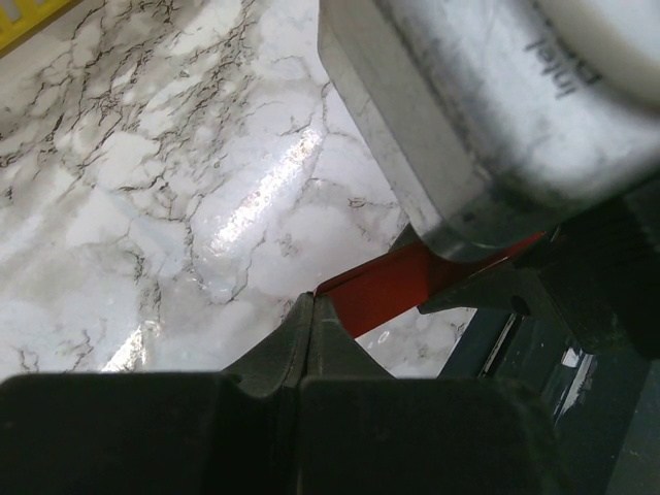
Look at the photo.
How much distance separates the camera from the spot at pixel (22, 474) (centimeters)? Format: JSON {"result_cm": 3.0}
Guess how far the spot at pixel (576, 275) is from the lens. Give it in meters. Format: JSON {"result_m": 0.086}
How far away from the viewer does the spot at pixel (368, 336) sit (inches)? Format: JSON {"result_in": 11.0}
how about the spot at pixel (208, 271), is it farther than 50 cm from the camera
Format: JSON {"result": false}
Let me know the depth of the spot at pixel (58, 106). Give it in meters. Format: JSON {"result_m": 0.252}
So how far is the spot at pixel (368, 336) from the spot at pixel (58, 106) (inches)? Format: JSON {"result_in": 9.8}
